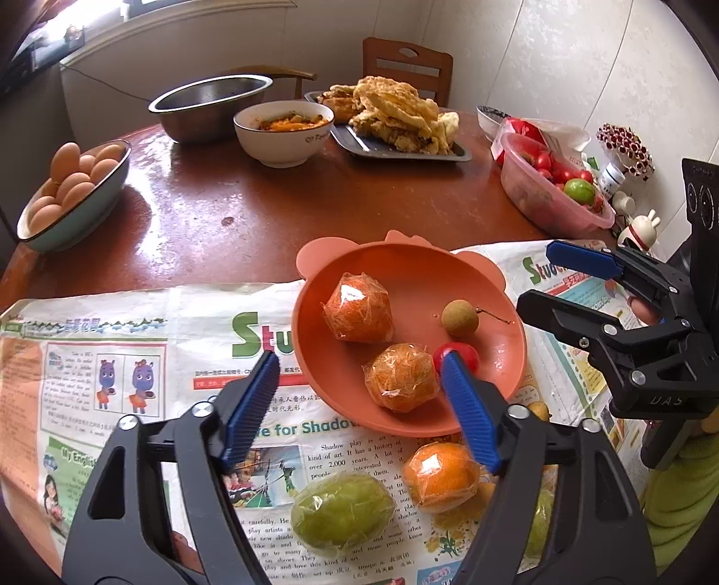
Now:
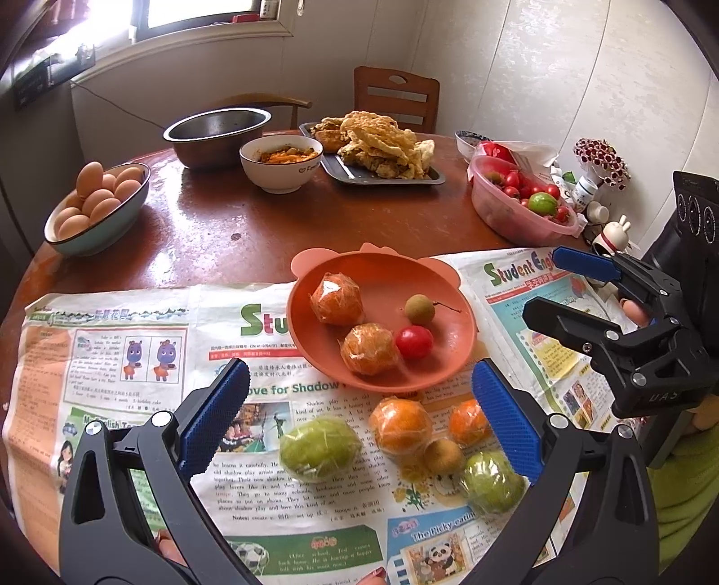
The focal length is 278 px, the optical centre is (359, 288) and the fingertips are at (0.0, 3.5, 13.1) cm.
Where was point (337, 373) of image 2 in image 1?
[361, 413]
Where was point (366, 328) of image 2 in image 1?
[401, 353]
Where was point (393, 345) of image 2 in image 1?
[433, 372]
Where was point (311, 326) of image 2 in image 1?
[324, 345]
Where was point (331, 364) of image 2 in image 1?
[351, 398]
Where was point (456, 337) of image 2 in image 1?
[502, 353]
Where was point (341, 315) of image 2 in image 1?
[366, 332]
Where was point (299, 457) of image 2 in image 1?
[319, 533]
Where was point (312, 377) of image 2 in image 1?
[327, 413]
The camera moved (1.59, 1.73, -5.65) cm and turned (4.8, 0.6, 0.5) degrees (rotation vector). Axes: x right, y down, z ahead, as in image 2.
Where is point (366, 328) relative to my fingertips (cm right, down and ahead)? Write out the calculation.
In image 1: (401, 353)
Lens distortion: small
With the camera's turn undone = (401, 353) rotated by (-4.8, -0.6, -0.5) degrees = (400, 378)
Shift in y = 378 - 328 = 50 px
Pixels from centre = 378 - 288 = 90 px
Depth = (focal length × move down - pixels from centre × move ahead) / shift = (278 × 1.73 - 90 × (-5.65)) / 50 = (480.94 - (-508.5)) / 50 = 989.44 / 50 = 19.8 cm
Right of the camera = (x - centre x) × depth / focal length = (366 - 359) × 19.8 / 278 = 0.5 cm
Down from the camera = (y - centre y) × depth / focal length = (328 - 288) × 19.8 / 278 = 2.8 cm
From the fingertips = (right, down, depth) - fingertips = (0.5, 2.8, 19.8) - (0.0, 3.5, 13.1) = (0.5, -0.7, 6.7) cm
Would closing now pinch that exact spot? no
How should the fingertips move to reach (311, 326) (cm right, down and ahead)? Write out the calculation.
In image 1: (324, 345)
Lens distortion: small
With the camera's turn undone = (324, 345) rotated by (-4.8, -0.6, -0.5) degrees = (321, 370)
Shift in y = 370 - 326 = 44 px
Pixels from centre = 370 - 288 = 82 px
Depth = (focal length × move down - pixels from centre × move ahead) / shift = (278 × 1.73 - 82 × (-5.65)) / 44 = (480.94 - (-463.3)) / 44 = 944.24 / 44 = 21.5 cm
Right of the camera = (x - centre x) × depth / focal length = (311 - 359) × 21.5 / 278 = -3.7 cm
Down from the camera = (y - centre y) × depth / focal length = (326 - 288) × 21.5 / 278 = 2.9 cm
From the fingertips = (right, down, depth) - fingertips = (-3.7, 2.9, 21.5) - (0.0, 3.5, 13.1) = (-3.7, -0.6, 8.4) cm
Would closing now pinch that exact spot? no
